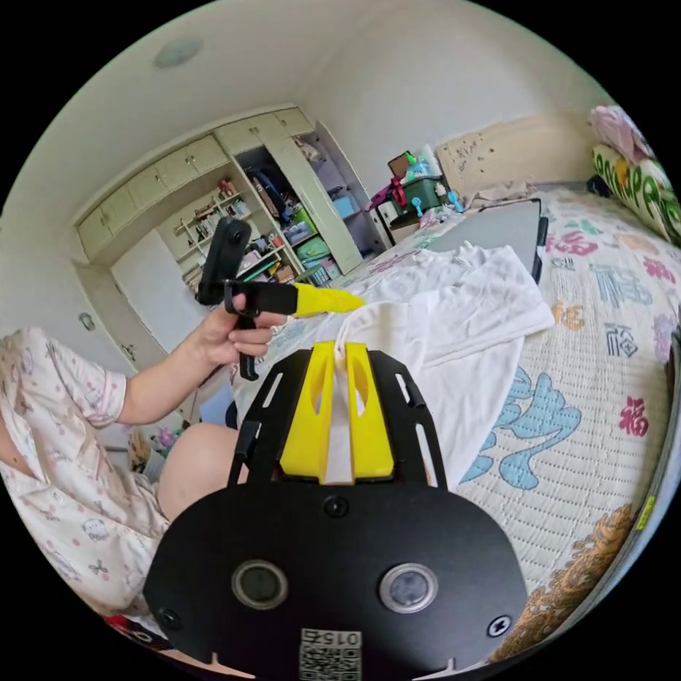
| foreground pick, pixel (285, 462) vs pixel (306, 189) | pixel (285, 462) |
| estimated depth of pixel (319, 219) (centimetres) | 320 |
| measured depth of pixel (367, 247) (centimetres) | 400 |
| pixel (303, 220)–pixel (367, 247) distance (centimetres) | 144 |
